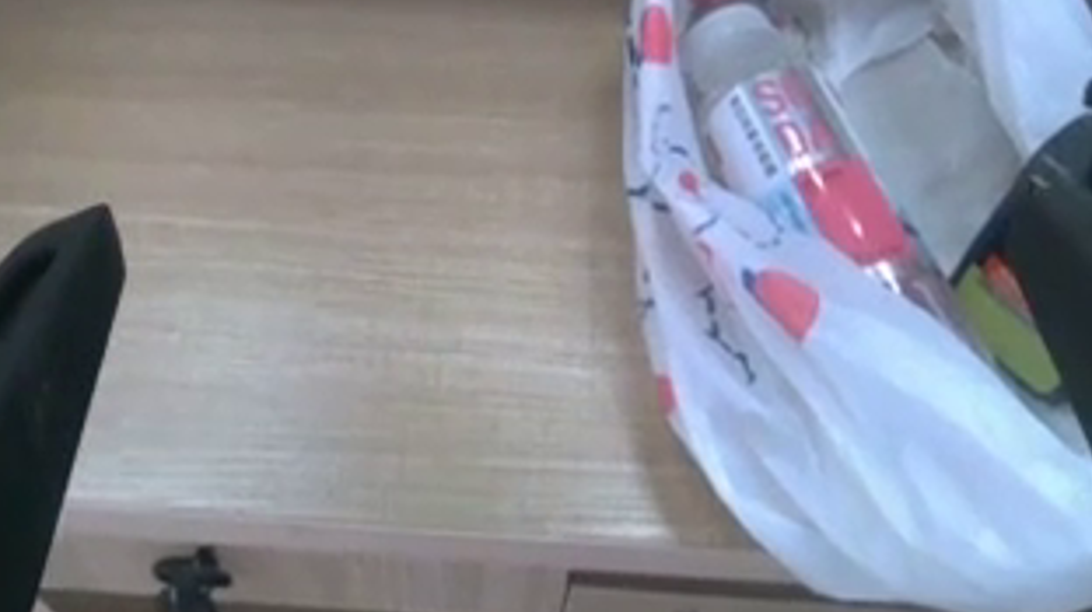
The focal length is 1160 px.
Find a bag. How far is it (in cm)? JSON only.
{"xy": [918, 491], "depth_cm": 34.8}
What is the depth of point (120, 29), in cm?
54.9
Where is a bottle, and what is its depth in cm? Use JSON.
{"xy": [785, 155], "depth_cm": 44.9}
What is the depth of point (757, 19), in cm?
49.8
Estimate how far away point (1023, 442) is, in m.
0.338
